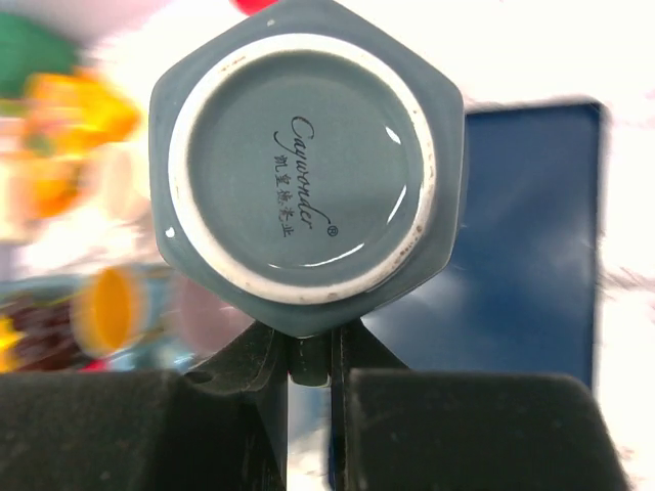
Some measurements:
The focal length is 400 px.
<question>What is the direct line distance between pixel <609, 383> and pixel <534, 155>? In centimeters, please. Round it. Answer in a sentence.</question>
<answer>A straight line from pixel <609, 383> to pixel <534, 155> would be 19 cm long.</answer>
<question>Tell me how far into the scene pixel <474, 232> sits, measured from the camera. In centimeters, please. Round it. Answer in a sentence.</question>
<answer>The depth of pixel <474, 232> is 36 cm.</answer>
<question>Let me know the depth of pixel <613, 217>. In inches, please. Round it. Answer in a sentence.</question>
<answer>Pixel <613, 217> appears at a camera distance of 12 in.</answer>
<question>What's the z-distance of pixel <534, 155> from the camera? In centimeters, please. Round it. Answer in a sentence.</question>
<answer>The distance from the camera to pixel <534, 155> is 34 cm.</answer>
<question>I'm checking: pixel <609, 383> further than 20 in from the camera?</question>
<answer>nope</answer>
